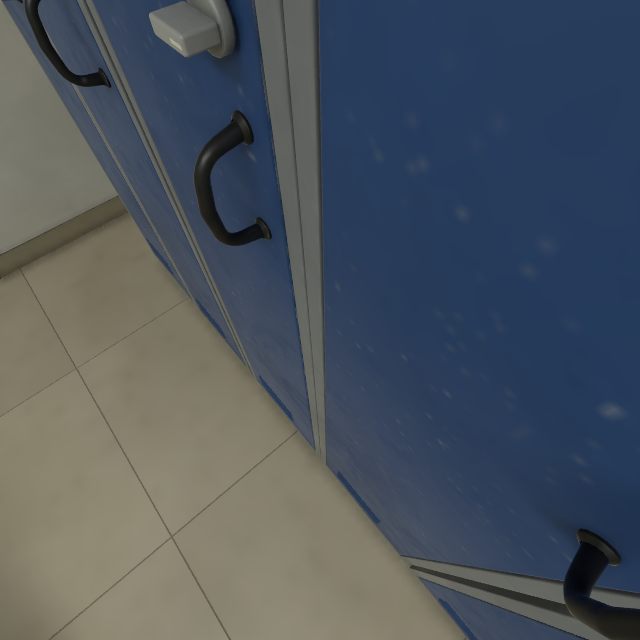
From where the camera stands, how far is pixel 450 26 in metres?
0.108

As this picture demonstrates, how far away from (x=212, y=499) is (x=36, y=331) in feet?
2.712

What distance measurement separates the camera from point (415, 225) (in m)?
0.169

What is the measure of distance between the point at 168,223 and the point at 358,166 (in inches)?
24.12

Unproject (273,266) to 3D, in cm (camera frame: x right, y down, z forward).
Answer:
(-4.4, -5.0, 36.3)

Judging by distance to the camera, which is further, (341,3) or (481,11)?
(341,3)

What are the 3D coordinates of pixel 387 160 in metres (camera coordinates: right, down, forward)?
(0.028, -0.066, 0.159)

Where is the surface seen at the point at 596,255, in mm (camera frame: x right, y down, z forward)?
(82, -19, 114)

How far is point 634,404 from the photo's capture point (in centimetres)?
13.4

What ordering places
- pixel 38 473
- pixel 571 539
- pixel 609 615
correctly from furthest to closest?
1. pixel 38 473
2. pixel 571 539
3. pixel 609 615

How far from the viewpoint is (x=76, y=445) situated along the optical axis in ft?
3.546

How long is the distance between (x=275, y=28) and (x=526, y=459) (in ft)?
0.805

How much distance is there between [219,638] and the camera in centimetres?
86.2

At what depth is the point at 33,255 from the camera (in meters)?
1.403

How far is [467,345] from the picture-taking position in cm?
19.1

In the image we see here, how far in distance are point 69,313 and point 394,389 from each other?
135.0 centimetres

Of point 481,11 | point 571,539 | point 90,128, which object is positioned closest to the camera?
point 481,11

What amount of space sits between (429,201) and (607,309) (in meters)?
0.072

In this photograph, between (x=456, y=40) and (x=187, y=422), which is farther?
(x=187, y=422)

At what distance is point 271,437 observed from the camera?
3.549 feet

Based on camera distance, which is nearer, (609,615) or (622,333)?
(622,333)

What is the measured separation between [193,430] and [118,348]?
387 millimetres

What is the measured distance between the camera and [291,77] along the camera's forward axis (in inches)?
6.97
